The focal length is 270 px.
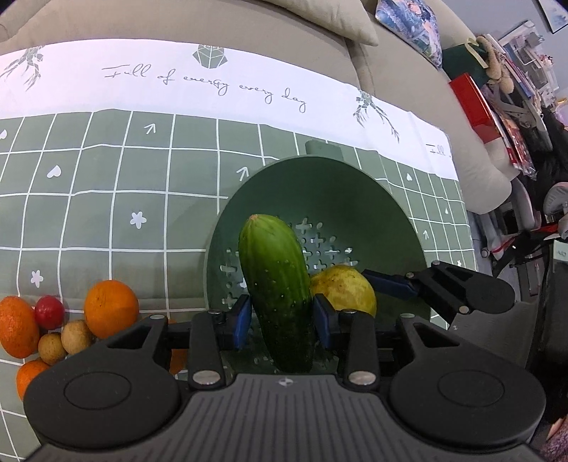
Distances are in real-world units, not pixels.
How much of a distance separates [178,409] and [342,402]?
38mm

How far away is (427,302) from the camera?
0.179 meters

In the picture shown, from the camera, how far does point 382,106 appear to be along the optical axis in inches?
16.92

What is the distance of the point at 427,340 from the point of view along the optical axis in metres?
0.080

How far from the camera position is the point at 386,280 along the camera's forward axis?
0.682 ft

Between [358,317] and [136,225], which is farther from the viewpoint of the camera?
[136,225]

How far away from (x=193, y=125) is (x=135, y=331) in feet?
0.742

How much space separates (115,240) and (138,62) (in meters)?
0.230

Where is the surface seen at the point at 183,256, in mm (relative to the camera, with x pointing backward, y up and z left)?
(-205, -16, 83)

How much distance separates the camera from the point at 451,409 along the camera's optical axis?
42mm

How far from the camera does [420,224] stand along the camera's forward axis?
14.33 inches

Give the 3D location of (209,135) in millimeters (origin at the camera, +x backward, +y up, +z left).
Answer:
(-250, 104, 77)

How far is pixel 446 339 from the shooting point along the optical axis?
7.3 cm

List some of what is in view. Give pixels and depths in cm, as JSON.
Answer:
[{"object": "bumpy cucumber", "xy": [275, 277], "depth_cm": 12.4}, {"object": "oranges", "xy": [111, 307], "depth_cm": 14.2}, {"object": "tablecloth", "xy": [106, 198], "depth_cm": 18.6}]

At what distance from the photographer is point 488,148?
0.793 metres

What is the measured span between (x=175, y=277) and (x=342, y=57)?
1.689 ft

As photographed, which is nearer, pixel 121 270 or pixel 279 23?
pixel 121 270

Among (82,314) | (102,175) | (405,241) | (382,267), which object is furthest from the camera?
(382,267)
